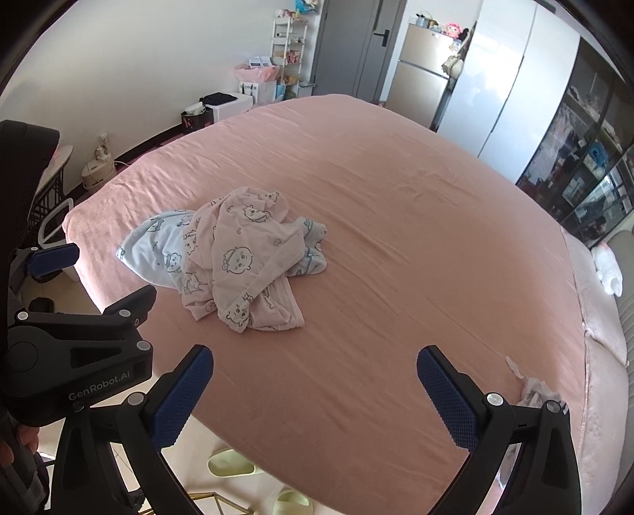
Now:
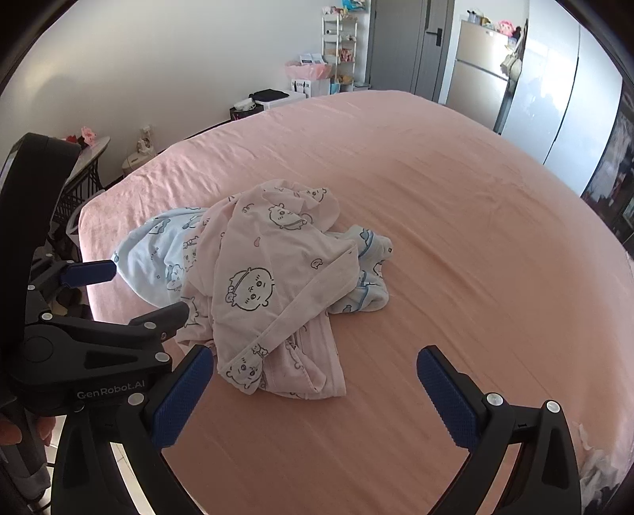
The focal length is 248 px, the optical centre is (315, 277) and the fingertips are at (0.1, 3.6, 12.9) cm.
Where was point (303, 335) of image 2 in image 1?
[272, 289]
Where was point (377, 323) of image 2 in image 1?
[320, 281]
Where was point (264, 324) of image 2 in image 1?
[249, 280]
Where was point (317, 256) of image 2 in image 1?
[277, 238]
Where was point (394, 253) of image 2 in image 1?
[328, 234]
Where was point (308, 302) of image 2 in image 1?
[274, 266]
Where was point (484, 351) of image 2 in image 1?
[402, 298]
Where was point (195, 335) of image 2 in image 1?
[200, 297]
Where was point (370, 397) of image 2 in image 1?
[321, 329]
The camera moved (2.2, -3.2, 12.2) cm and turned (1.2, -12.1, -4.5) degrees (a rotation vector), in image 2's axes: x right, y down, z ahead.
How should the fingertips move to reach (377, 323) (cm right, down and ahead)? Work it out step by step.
Same point in image 1: (320, 281)
Lens distortion: too large to triangulate
Depth by eye ≈ 25.4 cm
Right of the camera ≈ 6.5 cm
Down from the camera ≈ 4.9 cm
Offset = (right, down, depth) − fingertips = (6.5, 4.9, 25.4) − (0.1, 3.6, 12.9) = (6.4, 1.3, 12.5) cm
Is that point where the fingertips would close? no
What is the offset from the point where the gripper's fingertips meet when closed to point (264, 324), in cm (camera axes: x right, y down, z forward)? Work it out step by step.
Same point in image 1: (249, 280)
Lens distortion: small
Without the rotation = (249, 280) rotated by (-1.2, 12.1, 4.5) degrees = (303, 282)
Shift in y = 282 − 324 = -42 px
Pixels from centre = 282 − 277 = 5 px
Depth = (focal length × move down − pixels from centre × move ahead) / shift = (248 × (-3.2) − 5 × 12.2) / (-42) = (-793.6 − 61) / (-42) = -854.6 / (-42) = 20.3 cm
Right of the camera = (x − centre x) × depth / focal length = (264 − 315) × 20.3 / 248 = -4.2 cm
Down from the camera = (y − centre y) × depth / focal length = (324 − 277) × 20.3 / 248 = 3.8 cm
Offset = (right, down, depth) − fingertips = (-4.2, 3.8, 20.3) − (0.1, 3.6, 12.9) = (-4.3, 0.2, 7.4) cm
Is that point where the fingertips would close? no
